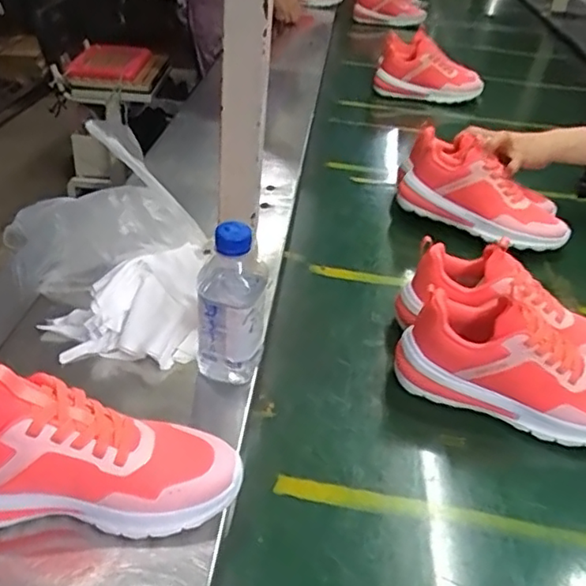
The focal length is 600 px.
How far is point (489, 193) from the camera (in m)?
0.847
